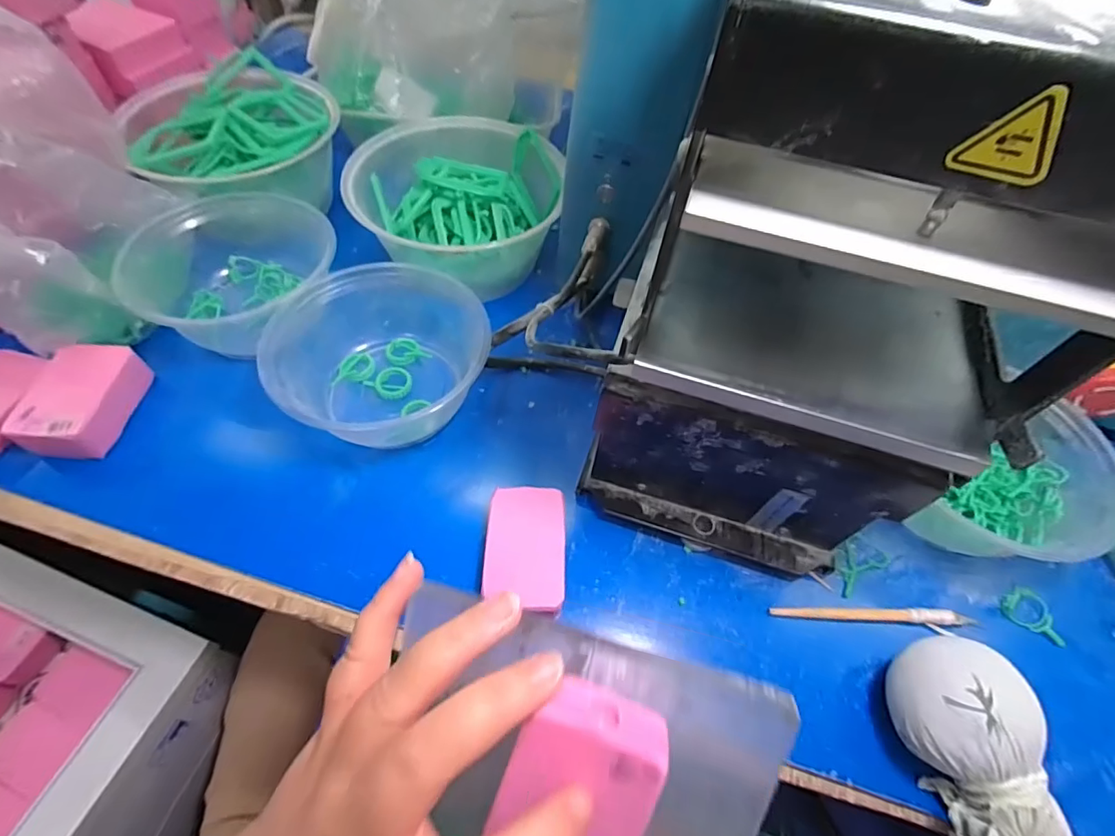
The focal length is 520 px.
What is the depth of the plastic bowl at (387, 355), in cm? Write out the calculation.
Opposite edges: (257, 350), (490, 350)
Physical size across the line of sight ≈ 15.7 cm
Size in the image = 490 - 257 = 233 px
Distance from the camera = focal length × physical size / size in the image = 520 × 15.7 / 233 = 35.0 cm
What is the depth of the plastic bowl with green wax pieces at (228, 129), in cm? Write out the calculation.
Opposite edges: (117, 120), (340, 120)
Physical size across the line of sight ≈ 18.7 cm
Size in the image = 340 - 117 = 223 px
Distance from the camera = focal length × physical size / size in the image = 520 × 18.7 / 223 = 43.6 cm
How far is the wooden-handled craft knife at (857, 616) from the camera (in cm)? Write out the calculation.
Opposite edges: (769, 609), (970, 619)
Physical size across the line of sight ≈ 11.6 cm
Size in the image = √((970 - 769)² + (619 - 609)²) = 201 px
Distance from the camera = focal length × physical size / size in the image = 520 × 11.6 / 201 = 30.0 cm
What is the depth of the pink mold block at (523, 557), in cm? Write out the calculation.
Opposite edges: (526, 486), (526, 609)
Physical size across the line of sight ≈ 7.2 cm
Size in the image = 609 - 486 = 123 px
Distance from the camera = focal length × physical size / size in the image = 520 × 7.2 / 123 = 30.4 cm
